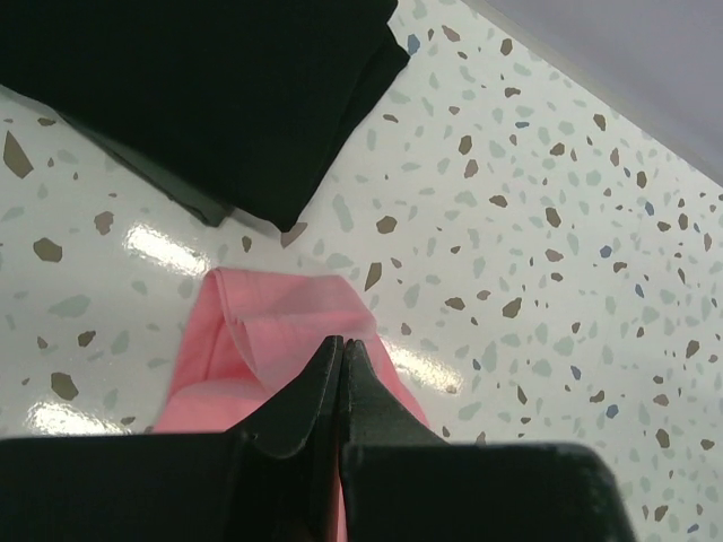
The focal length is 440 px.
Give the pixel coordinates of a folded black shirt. x=205, y=92
